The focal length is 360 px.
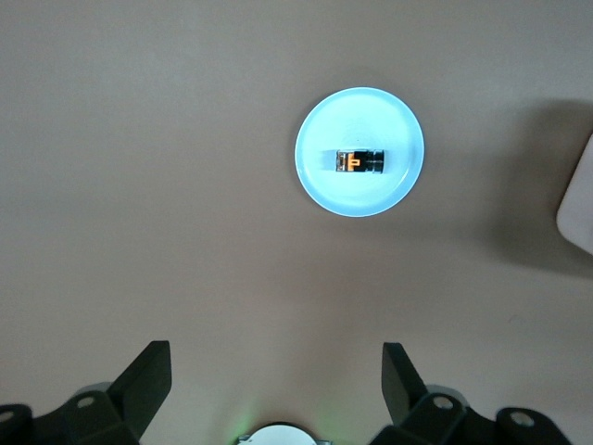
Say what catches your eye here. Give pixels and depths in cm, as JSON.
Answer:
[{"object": "switch", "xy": [359, 162], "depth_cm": 50.2}]

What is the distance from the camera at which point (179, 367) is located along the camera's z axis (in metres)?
0.668

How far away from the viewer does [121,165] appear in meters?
0.556

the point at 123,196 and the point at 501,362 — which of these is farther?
the point at 501,362

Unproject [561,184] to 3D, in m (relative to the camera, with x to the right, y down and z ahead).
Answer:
(0.398, -0.064, 0.540)

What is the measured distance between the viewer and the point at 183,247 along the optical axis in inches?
23.39

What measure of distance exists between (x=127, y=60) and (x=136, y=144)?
117 millimetres

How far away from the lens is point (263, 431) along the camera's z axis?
69.4cm

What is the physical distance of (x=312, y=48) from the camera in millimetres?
497

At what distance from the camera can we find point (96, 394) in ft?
0.355

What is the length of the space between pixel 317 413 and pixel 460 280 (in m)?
0.369

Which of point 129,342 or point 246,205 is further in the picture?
point 129,342

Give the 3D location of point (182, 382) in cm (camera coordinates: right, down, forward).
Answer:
(-22.1, 29.6, 67.8)

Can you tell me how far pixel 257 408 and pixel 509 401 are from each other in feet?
1.557

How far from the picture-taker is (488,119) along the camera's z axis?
516 mm

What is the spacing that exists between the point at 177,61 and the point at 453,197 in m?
0.456

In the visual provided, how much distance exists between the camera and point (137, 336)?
650mm
